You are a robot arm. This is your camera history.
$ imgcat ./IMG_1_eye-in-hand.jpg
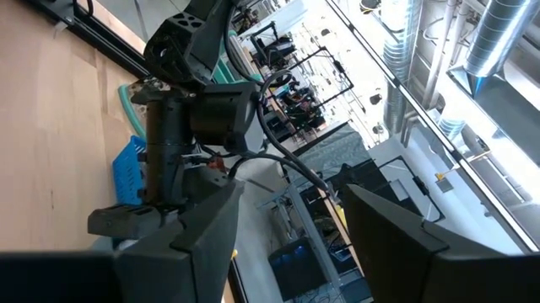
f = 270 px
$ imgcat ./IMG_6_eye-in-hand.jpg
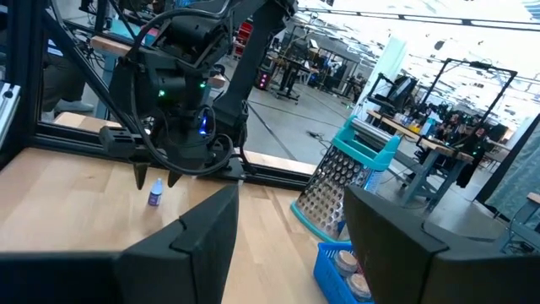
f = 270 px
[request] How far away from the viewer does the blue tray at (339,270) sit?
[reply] 16.4 inches
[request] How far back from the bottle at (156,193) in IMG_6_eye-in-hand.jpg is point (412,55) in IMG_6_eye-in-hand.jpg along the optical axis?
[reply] 161.7 inches
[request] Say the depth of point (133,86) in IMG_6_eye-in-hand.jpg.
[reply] 12.2 inches
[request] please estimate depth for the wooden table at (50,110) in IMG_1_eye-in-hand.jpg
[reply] 14.1 inches
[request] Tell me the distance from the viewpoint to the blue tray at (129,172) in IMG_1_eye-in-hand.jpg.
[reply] 14.8 inches
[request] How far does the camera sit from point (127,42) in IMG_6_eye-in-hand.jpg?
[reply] 65.1 inches
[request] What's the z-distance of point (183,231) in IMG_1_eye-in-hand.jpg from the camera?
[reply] 2.6 inches
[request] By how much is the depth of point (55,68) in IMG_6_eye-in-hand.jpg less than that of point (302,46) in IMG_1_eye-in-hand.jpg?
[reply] 119.8 inches
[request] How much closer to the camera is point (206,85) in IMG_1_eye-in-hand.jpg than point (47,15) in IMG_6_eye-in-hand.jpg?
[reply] 4.2 inches
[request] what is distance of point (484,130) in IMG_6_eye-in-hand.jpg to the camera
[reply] 130.8 inches
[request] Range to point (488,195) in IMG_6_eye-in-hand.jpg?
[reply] 159.2 inches
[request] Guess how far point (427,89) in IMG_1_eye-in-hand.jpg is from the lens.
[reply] 152.9 inches
